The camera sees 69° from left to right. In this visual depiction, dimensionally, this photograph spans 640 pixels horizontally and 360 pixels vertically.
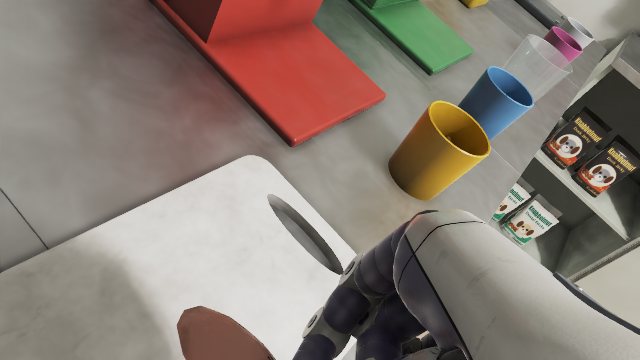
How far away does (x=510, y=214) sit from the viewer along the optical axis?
6.588 feet

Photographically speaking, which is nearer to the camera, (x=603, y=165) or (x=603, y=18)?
(x=603, y=165)

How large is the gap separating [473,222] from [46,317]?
0.218m

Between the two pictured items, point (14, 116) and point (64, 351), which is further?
point (14, 116)

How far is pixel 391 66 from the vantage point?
2.035 feet

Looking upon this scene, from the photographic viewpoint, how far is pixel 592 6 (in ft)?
5.960

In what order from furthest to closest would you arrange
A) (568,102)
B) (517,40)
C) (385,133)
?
(517,40)
(568,102)
(385,133)

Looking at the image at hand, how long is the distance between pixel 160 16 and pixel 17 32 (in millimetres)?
131

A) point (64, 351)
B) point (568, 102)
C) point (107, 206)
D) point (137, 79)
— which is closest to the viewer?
point (64, 351)

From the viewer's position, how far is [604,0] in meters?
1.788

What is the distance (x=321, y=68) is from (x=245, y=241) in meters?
0.255

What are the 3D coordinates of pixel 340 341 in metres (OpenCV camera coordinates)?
(0.008, 0.061, 0.175)

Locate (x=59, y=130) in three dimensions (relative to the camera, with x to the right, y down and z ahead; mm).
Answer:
(-179, -34, 319)

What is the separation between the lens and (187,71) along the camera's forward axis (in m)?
0.420

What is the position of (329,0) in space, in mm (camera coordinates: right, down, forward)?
(13, -254, 657)

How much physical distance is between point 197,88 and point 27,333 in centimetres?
24.5

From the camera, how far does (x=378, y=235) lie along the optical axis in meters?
0.405

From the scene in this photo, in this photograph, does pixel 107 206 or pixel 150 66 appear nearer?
pixel 107 206

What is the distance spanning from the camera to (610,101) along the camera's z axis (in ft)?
6.184

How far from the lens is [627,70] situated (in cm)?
136.2

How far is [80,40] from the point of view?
381 millimetres

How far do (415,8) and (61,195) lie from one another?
0.644 meters

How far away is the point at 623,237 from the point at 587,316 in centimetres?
181.6
